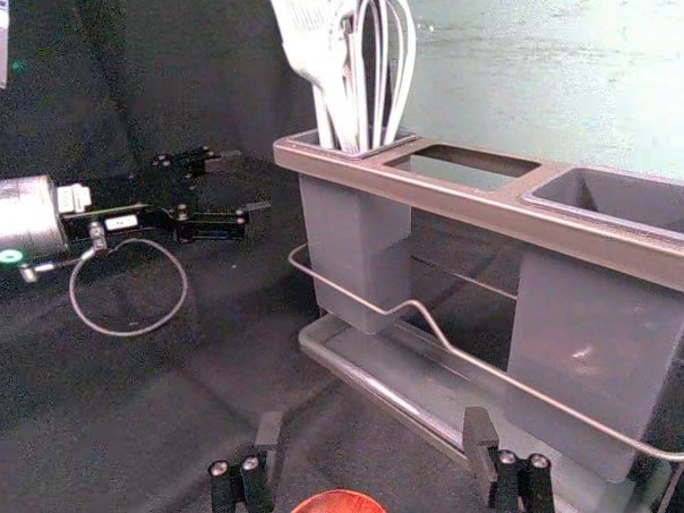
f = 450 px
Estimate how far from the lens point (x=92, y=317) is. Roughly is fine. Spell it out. four hundred five millimetres
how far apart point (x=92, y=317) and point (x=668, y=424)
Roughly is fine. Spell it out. four hundred fifty-one millimetres
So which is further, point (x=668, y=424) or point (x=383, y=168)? point (x=668, y=424)
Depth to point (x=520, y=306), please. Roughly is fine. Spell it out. one hundred ninety-two millimetres
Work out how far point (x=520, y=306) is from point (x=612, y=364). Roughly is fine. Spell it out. forty millimetres
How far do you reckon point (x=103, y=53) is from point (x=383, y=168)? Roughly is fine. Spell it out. six hundred twenty-five millimetres
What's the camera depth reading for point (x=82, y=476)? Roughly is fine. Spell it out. two hundred sixty-seven millimetres
